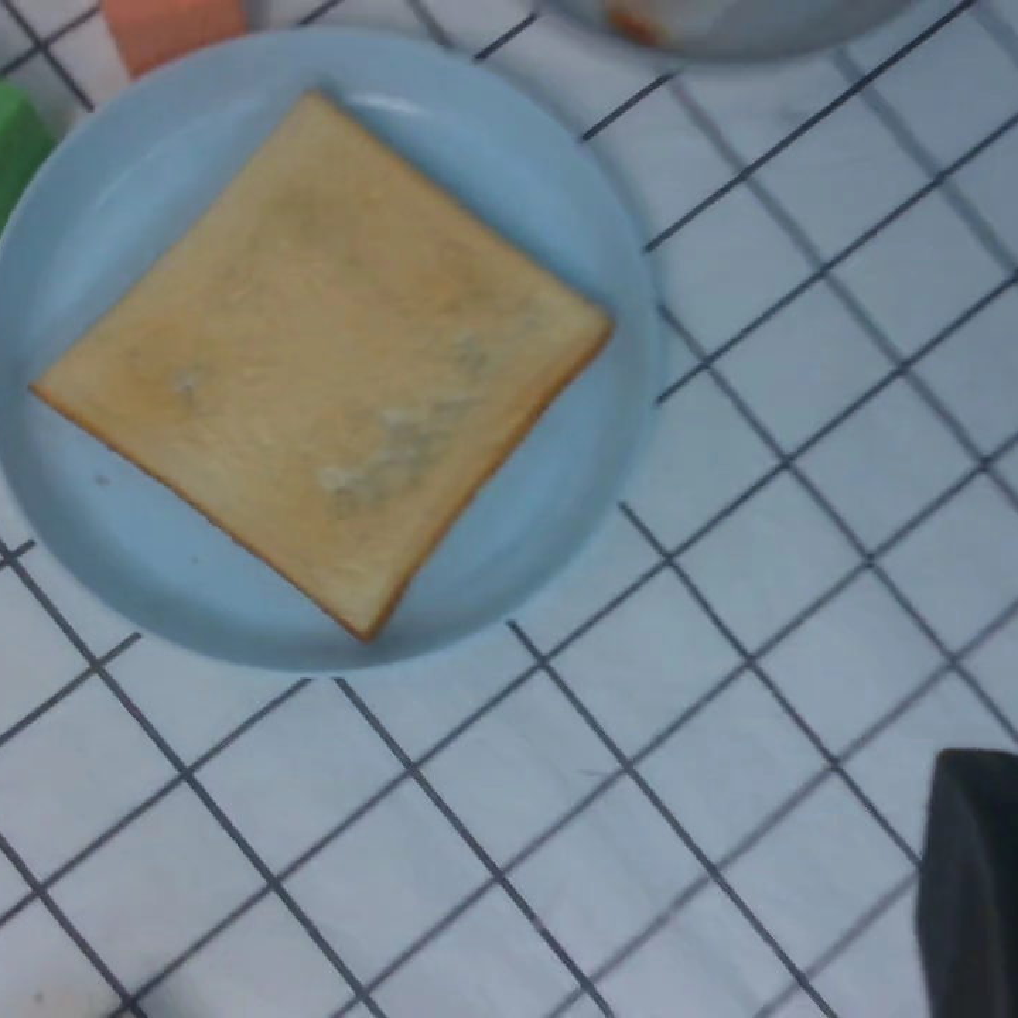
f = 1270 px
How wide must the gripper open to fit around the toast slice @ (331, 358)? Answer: 10.8 cm
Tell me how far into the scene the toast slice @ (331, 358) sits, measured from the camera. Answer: 34.5 cm
